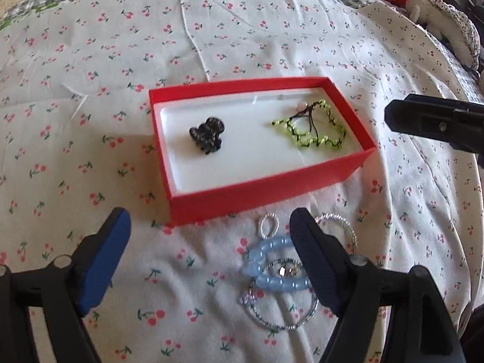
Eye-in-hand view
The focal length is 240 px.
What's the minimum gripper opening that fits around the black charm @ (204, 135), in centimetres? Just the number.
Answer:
2.3
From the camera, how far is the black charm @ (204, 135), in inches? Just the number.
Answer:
6.8
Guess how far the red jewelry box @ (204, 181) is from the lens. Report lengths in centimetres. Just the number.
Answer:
16.6
